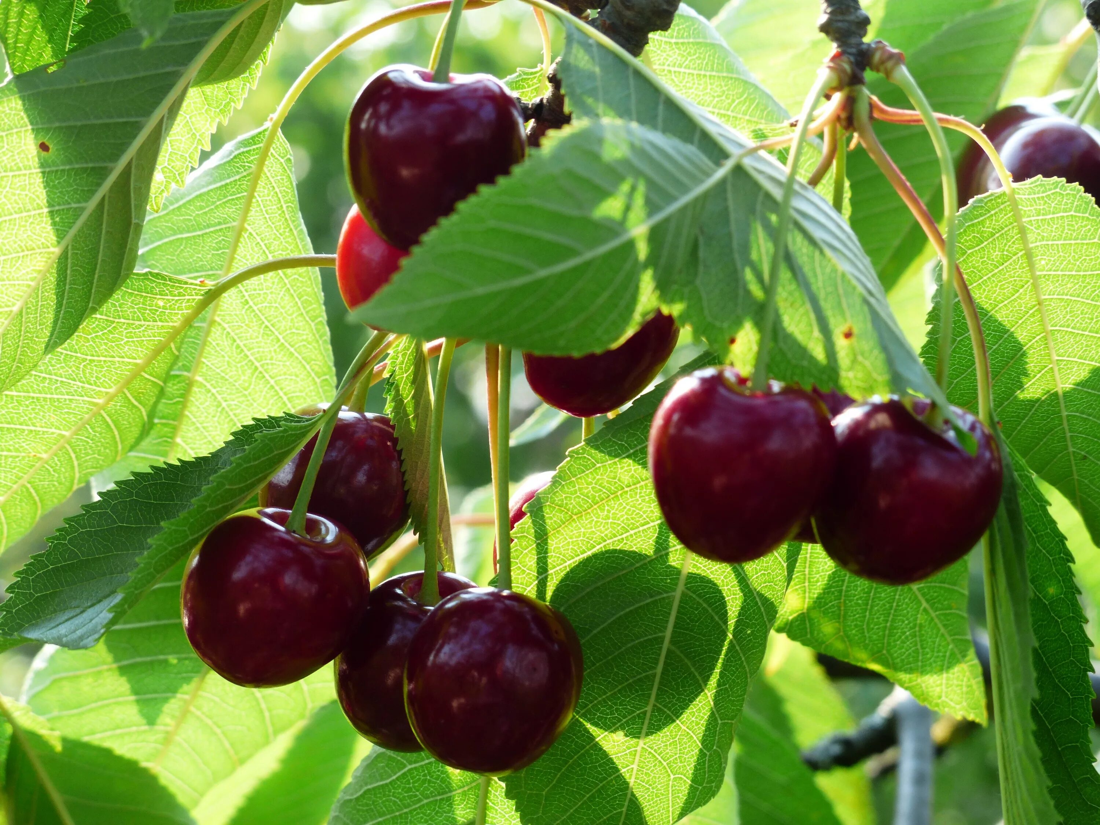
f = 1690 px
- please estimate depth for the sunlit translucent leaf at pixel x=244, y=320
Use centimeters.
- Around 27.7 cm.
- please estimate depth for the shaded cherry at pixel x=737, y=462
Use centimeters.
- Around 17.8 cm.
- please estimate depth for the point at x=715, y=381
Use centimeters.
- Around 18.3 cm.
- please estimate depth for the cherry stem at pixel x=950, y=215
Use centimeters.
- Around 20.3 cm.
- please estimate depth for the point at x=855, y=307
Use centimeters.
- Around 18.5 cm.
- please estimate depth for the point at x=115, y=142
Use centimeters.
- Around 22.7 cm.
